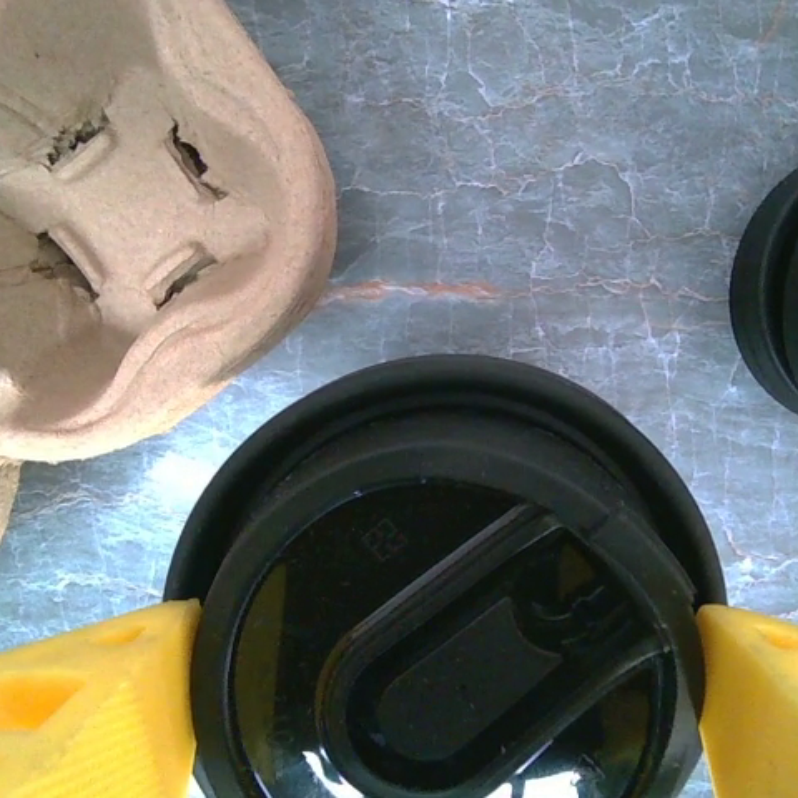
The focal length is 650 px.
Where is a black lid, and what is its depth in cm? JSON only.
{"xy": [451, 586], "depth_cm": 8.3}
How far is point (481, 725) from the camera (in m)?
0.086
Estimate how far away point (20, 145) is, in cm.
16.4
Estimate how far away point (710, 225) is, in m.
0.200
